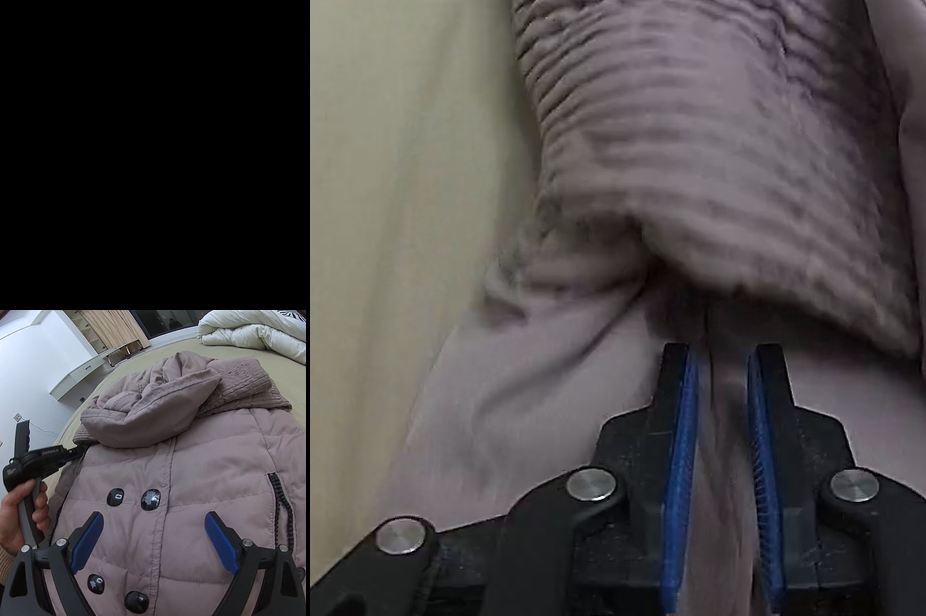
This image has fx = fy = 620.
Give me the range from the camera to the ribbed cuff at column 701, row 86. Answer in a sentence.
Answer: I'd estimate 13.2 cm.
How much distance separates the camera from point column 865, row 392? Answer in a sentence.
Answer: The depth is 14.8 cm.
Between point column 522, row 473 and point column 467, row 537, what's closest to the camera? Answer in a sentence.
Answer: That would be point column 467, row 537.
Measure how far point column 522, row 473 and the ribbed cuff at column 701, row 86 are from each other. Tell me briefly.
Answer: Roughly 9.3 cm in a straight line.
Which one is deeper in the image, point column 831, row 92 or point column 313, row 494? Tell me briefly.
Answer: Point column 831, row 92.
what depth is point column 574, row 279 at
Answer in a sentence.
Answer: The depth is 13.8 cm.
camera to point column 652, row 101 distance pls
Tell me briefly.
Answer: Looks like 13.1 cm.
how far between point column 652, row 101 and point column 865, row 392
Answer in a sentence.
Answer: The distance is about 8.9 cm.
